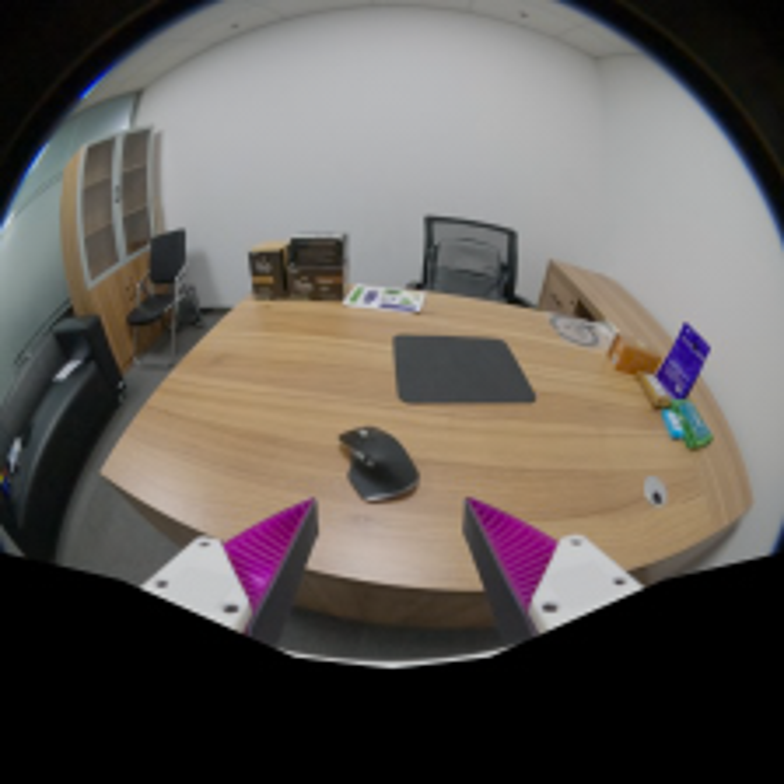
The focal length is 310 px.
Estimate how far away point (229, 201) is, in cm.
164.2
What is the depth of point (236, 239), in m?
1.84
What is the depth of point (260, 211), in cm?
170.1
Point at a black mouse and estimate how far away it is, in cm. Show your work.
Pixel: (383, 470)
Opposite edges: (372, 428), (390, 500)
Apparent span = √((390 - 372)² + (500 - 428)²) = 74 px
Actual span ≈ 9.8 cm
Distance from the camera = focal length × actual span / apparent span = 310 × 9.8 / 74 = 41.1 cm
